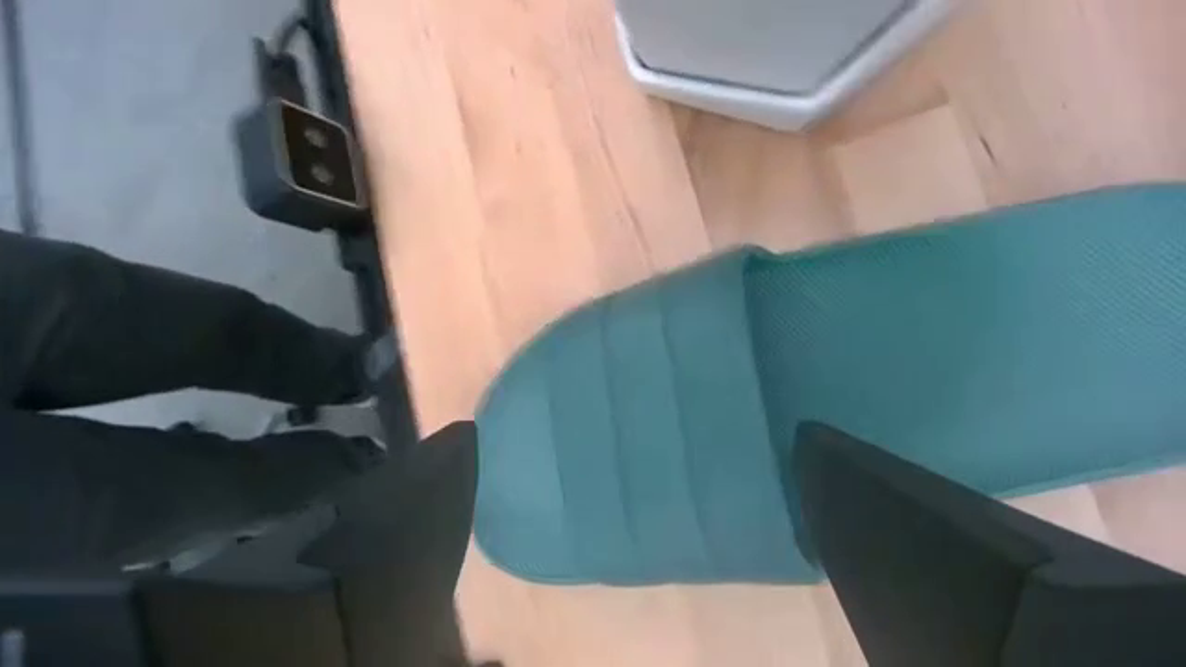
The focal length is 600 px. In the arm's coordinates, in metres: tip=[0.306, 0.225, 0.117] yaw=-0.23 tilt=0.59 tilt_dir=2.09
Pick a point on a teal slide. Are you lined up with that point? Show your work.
Teal slide: at (857, 362)
Spot straight below the gripper: (718, 415)
Error right in the image: about 0.036 m
Error up in the image: about 0.016 m
Image right, in the arm's axes = (cos(yaw), sin(yaw)) = (cos(-0.23), sin(-0.23)) = (0.974, -0.228)
Image up, in the arm's axes = (-sin(yaw), cos(yaw)) = (0.228, 0.974)
Move = error right * image right + error up * image up = 0.036 * (0.974, -0.228) + 0.016 * (0.228, 0.974) = (0.039, 0.007) m
New position = tip + move = (0.306, 0.225) + (0.039, 0.007) = (0.345, 0.232) m
Distance to move = sqrt(0.039^2 + 0.007^2) = 0.040 m
Lined up (within 0.02 m)? 0.040 >= 0.02, so no
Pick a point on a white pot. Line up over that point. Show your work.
White pot: at (779, 54)
Spot straight below the gripper: (718, 415)
Error right in the image: about 0.017 m
Error up in the image: about 0.108 m
Image right, in the arm's axes = (cos(yaw), sin(yaw)) = (cos(-0.23), sin(-0.23)) = (0.974, -0.228)
Image up, in the arm's axes = (-sin(yaw), cos(yaw)) = (0.228, 0.974)
Move = error right * image right + error up * image up = 0.017 * (0.974, -0.228) + 0.108 * (0.228, 0.974) = (0.041, 0.101) m
New position = tip + move = (0.306, 0.225) + (0.041, 0.101) = (0.347, 0.326) m
Distance to move = sqrt(0.041^2 + 0.101^2) = 0.109 m
Lined up before moving (within 0.02 m)? 0.109 >= 0.02, so no
